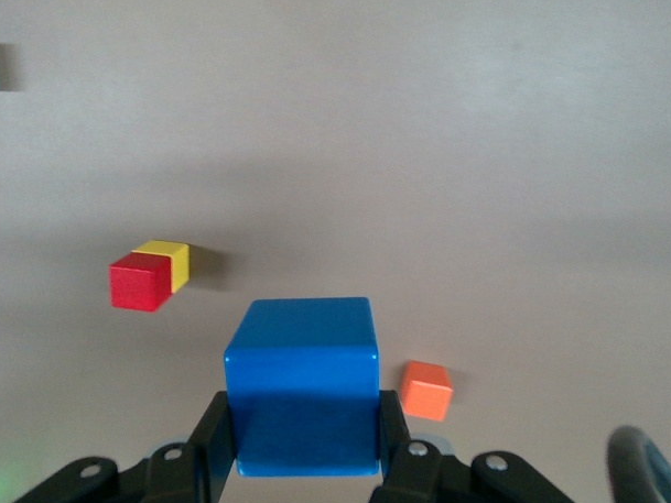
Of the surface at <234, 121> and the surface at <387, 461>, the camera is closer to the surface at <387, 461>.
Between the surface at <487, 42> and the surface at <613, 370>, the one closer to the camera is the surface at <487, 42>.
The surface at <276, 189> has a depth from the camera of 50.8 cm.
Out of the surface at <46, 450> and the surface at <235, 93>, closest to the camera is the surface at <235, 93>.
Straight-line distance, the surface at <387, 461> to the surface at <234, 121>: 44.1 cm.
